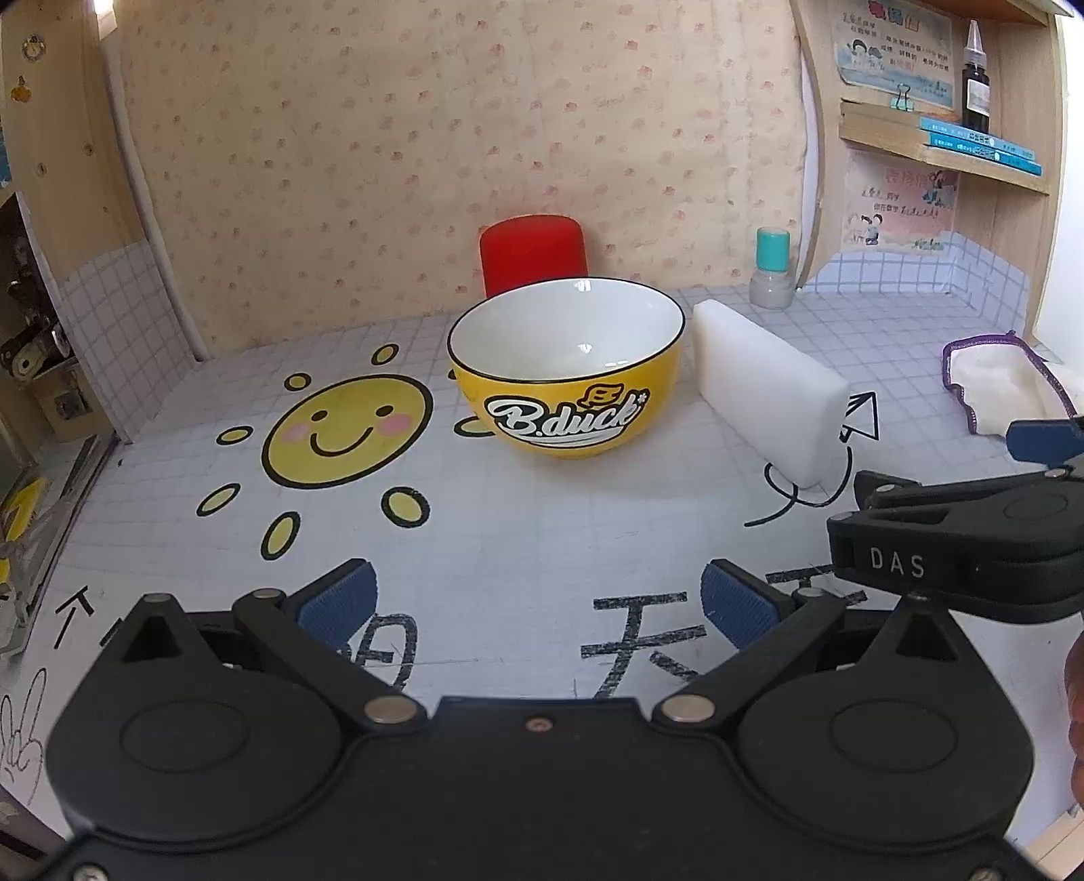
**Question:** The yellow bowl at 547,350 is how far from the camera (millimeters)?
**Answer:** Around 281 millimeters.

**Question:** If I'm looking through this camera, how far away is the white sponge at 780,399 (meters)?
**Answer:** Around 0.212 meters.

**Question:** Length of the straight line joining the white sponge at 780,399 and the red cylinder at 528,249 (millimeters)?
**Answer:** Around 203 millimeters.

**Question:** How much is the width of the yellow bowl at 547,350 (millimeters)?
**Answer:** Around 98 millimeters.

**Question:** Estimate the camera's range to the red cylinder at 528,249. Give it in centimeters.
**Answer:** Around 33.1 centimeters.

